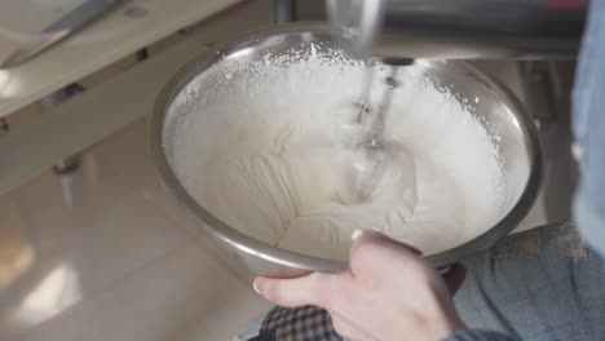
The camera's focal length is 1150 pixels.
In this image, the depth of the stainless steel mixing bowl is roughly 0.869 metres.
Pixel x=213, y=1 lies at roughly 1.021 metres from the camera.
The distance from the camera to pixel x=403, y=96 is 0.880 metres.
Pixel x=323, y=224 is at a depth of 0.815 metres.
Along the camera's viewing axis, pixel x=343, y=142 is 0.871 metres out.
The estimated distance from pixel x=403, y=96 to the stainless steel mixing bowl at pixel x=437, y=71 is 0.032 metres.
